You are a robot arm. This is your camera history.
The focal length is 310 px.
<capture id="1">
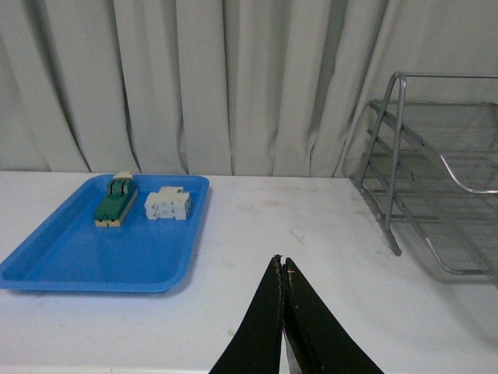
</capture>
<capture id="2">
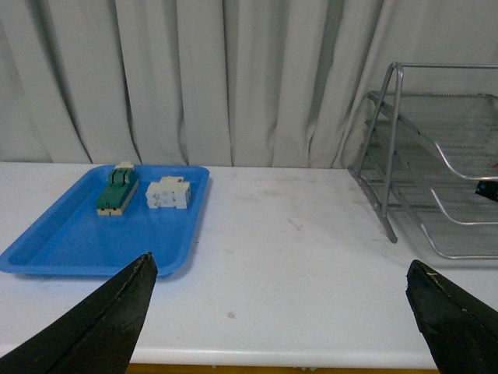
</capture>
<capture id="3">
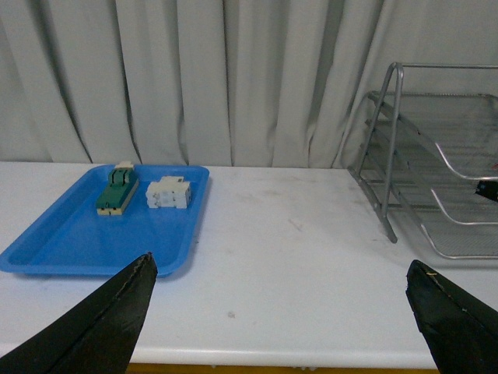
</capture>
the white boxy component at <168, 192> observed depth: 0.589 m
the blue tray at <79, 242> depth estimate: 0.509 m
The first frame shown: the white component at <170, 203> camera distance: 0.577 m
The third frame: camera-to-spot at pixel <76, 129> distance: 0.712 m
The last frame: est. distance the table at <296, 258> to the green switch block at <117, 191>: 0.364 m
